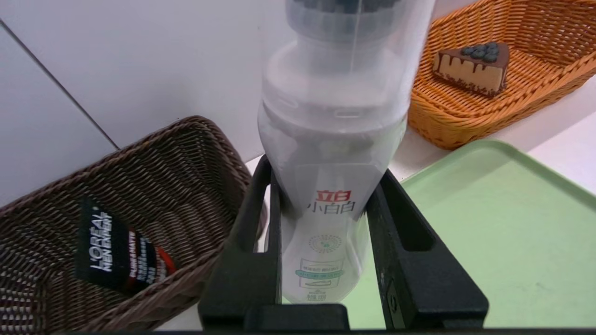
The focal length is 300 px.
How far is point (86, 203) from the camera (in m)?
0.24
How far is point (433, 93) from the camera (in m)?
0.45
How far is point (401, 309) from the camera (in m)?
0.09
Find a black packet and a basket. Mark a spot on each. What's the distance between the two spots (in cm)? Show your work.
Black packet: at (121, 263), depth ~ 25.0 cm
Basket: at (545, 28), depth ~ 43.0 cm
Gap across the image ~ 58.1 cm
Depth gap = 43.0 - 25.0 = 18.0 cm
Total distance = sqrt(gap across the image**2 + depth gap**2) = sqrt(58.1**2 + 18.0**2) = 60.8 cm
